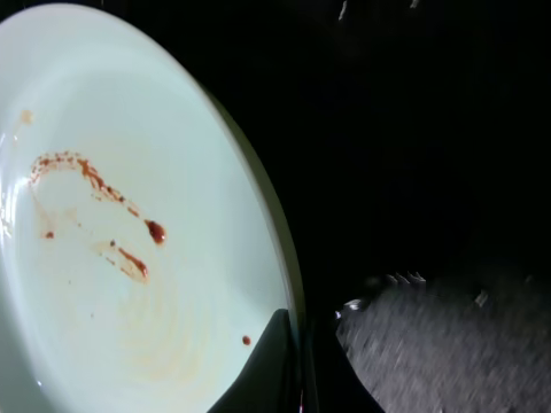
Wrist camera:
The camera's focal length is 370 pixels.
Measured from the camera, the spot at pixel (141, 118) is 12.3 centimetres away.
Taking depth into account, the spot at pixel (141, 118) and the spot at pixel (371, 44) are 8.0 centimetres apart.
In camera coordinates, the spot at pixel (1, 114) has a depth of 15.1 centimetres.
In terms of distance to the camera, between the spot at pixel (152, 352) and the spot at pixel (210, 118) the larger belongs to the spot at pixel (152, 352).
